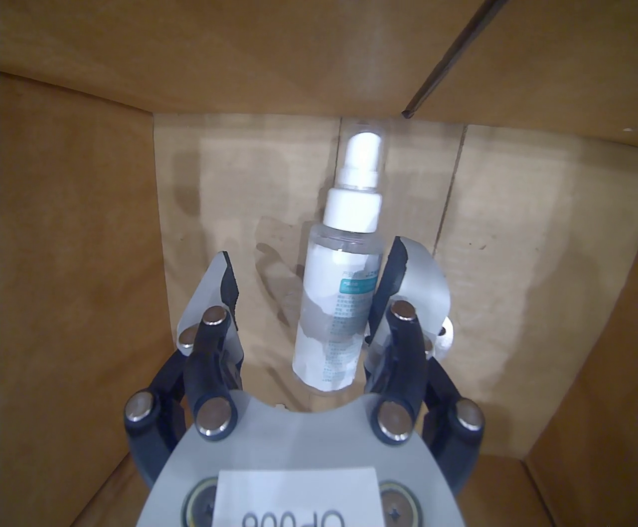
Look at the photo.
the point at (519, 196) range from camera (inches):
5
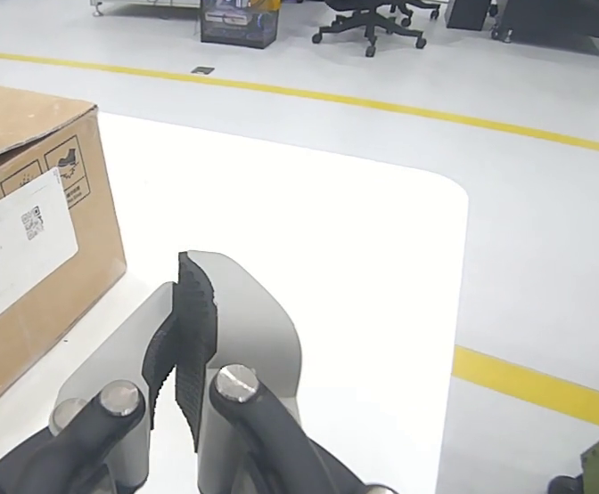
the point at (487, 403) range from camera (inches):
44
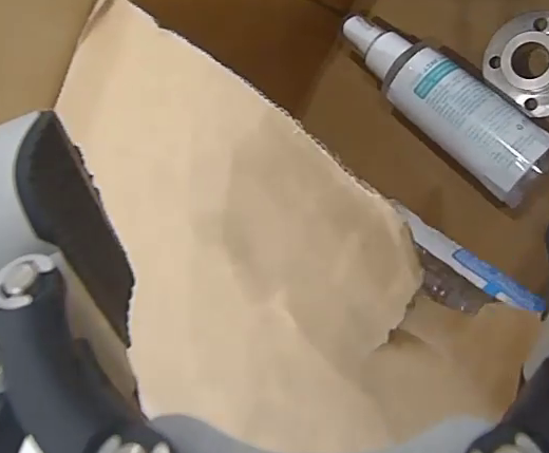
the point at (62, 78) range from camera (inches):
9
